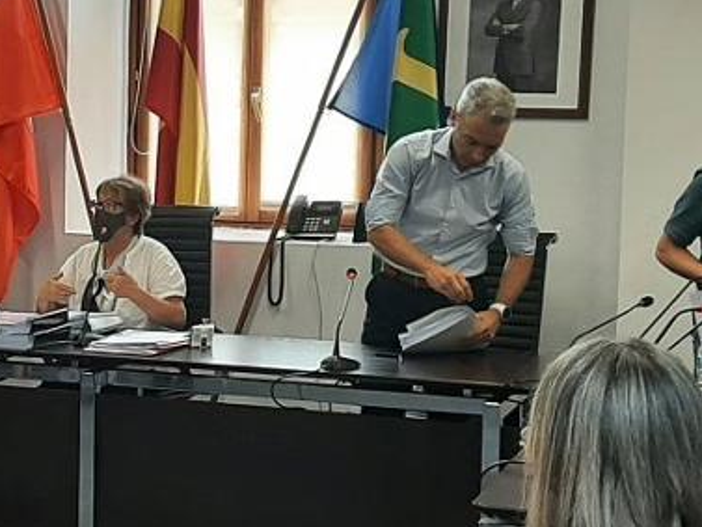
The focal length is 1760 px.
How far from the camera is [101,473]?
4.99m

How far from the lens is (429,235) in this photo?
17.2ft

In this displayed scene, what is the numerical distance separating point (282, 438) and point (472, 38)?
8.40ft

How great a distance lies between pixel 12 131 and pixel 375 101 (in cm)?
152

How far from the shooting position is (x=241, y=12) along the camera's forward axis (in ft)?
24.3

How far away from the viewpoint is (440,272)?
5.07 meters

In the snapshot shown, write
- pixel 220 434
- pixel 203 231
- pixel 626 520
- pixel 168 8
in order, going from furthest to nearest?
pixel 168 8, pixel 203 231, pixel 220 434, pixel 626 520

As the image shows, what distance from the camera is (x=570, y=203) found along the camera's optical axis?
682 centimetres

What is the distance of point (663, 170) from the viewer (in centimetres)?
654

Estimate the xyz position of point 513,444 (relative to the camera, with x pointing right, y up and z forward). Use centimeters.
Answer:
(41, -46, 468)

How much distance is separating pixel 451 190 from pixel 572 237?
1693mm

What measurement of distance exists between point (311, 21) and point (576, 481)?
5.64 meters

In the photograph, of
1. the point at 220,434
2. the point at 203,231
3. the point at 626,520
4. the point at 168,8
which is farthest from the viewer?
the point at 168,8

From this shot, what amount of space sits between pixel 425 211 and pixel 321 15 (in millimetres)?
2280

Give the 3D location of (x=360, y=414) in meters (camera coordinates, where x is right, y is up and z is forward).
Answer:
(0.02, -0.40, 4.74)

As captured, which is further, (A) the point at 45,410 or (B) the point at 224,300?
(B) the point at 224,300

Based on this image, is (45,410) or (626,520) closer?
(626,520)

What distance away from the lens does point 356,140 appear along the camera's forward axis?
7.31 meters

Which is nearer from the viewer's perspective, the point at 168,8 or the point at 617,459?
the point at 617,459

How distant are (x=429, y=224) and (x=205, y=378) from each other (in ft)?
2.80

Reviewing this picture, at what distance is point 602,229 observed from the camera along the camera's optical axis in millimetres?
6781

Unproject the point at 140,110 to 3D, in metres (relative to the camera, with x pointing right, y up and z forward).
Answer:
(-0.87, 0.63, 7.25)

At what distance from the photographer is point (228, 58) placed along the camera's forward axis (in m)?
7.45
